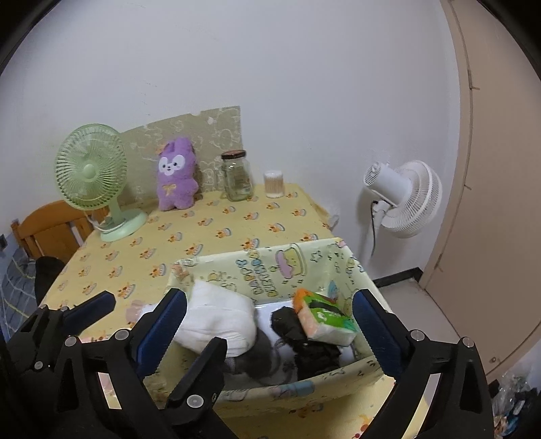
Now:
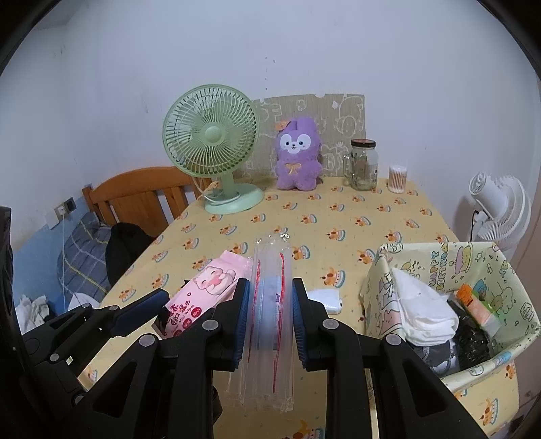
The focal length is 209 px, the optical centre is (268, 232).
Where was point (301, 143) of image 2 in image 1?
[175, 163]
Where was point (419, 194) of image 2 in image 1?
[299, 195]
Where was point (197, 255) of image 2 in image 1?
[87, 281]
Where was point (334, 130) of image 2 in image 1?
[211, 145]
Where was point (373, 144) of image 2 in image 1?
[242, 153]
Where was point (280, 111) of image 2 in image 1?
[161, 134]
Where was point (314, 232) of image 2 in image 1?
[175, 249]
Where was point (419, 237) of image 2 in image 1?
[280, 241]
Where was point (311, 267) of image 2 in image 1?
[163, 283]
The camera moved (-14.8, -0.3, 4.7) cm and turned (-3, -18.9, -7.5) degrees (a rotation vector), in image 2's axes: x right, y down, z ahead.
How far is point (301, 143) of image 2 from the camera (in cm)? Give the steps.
In image 1: (175, 163)
Lens distortion: too large to triangulate
Estimated depth ≈ 54.8 cm
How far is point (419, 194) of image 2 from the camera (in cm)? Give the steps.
In image 1: (299, 195)
Lens distortion: too large to triangulate
Estimated depth ≈ 48.8 cm
